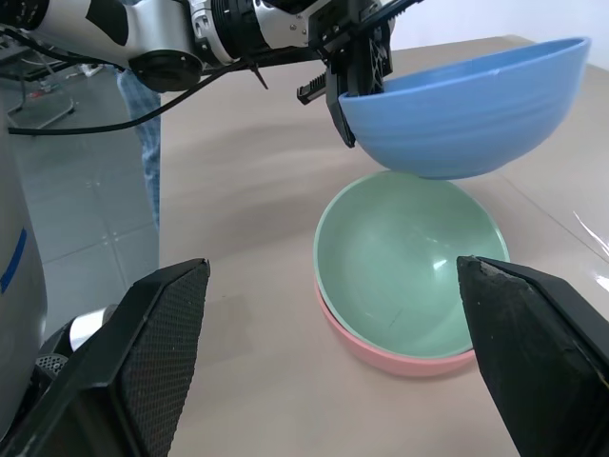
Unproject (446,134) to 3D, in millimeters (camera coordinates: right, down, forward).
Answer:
(73, -47, 185)

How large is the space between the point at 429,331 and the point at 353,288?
6.2 cm

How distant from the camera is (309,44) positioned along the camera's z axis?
0.862 ft

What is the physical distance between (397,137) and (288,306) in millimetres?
177

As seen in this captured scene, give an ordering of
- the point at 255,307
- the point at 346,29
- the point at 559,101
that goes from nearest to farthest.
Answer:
the point at 559,101, the point at 346,29, the point at 255,307

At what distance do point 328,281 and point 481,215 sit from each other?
118 mm

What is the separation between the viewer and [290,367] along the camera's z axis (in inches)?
10.94

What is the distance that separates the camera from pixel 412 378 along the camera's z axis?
0.27 m

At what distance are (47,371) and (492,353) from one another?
0.35 m

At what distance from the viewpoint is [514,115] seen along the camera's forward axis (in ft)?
0.58

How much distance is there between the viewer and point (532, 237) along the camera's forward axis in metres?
0.36

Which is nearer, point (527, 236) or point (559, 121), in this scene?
point (559, 121)

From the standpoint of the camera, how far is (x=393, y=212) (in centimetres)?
28.6

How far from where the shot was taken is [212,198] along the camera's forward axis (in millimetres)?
430

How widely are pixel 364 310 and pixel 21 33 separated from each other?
358mm

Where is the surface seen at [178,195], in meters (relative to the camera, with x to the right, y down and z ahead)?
(-0.142, -0.040, 0.438)

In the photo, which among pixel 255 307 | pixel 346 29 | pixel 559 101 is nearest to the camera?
pixel 559 101

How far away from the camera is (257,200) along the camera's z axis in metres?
0.42

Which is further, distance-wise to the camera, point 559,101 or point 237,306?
point 237,306

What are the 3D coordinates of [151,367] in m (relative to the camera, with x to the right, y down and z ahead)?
(-0.026, 0.024, 0.066)

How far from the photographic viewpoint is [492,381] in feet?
0.26

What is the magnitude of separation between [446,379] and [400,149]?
0.558 ft

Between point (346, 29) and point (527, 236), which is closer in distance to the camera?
point (346, 29)
